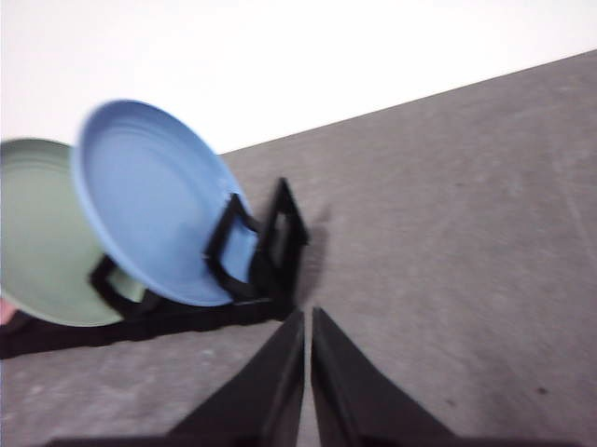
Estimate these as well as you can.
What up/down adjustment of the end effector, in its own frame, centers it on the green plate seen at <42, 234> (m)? down 0.083 m
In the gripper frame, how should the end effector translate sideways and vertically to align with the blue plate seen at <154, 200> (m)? left 0.137 m; down 0.048 m
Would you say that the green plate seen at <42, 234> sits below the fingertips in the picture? no
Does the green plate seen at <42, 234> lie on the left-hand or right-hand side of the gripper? left
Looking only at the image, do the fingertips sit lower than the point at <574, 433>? no
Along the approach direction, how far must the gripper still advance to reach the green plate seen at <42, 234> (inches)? 10.5 in
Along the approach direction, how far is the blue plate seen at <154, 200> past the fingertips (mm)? 258 mm
